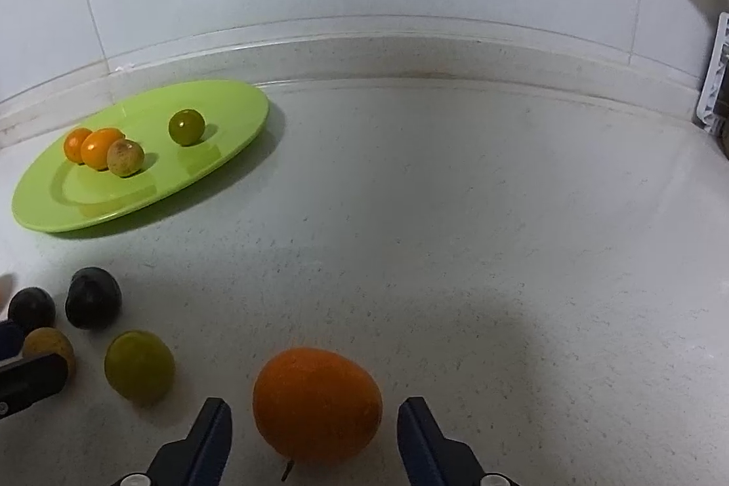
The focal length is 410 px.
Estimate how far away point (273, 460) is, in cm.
13.2
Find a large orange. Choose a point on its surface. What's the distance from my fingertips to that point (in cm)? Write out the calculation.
Where the fingertips would meet: pixel (317, 409), depth: about 12.9 cm
Large orange: pixel (317, 404), depth: about 10.7 cm
Ahead = object depth - fingertip depth = 10.7 - 12.9 = -2.2 cm
Right of the fingertips: about 0.0 cm
Down from the fingertips: about -0.8 cm
Total distance = sqrt(ahead^2 + right^2 + down^2) = sqrt((-2.2)^2 + 0.0^2 + (-0.8)^2) = 2.3 cm
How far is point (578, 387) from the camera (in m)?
0.134
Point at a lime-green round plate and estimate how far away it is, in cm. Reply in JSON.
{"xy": [58, 194], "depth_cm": 25.7}
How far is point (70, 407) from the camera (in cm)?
15.0
